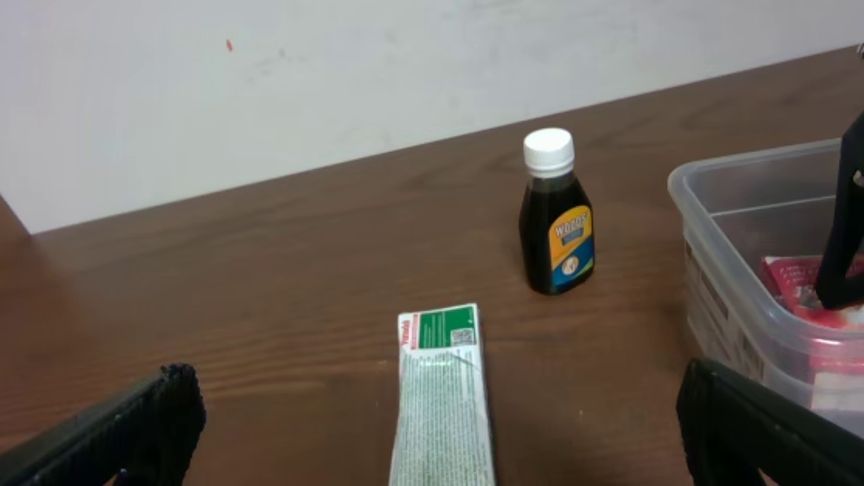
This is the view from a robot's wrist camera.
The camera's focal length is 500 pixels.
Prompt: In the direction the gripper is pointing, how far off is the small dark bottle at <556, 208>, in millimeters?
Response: Roughly 212 millimeters

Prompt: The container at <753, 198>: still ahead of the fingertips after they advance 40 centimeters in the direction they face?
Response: Nope

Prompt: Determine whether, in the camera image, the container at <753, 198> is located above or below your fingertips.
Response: Above

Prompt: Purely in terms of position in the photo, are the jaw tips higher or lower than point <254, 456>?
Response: Higher

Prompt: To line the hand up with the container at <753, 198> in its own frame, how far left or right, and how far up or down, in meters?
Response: Right: 0.179 meters / down: 0.043 meters

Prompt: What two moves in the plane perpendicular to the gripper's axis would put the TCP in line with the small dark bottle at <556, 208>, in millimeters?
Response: Right: 81 millimeters / down: 66 millimeters

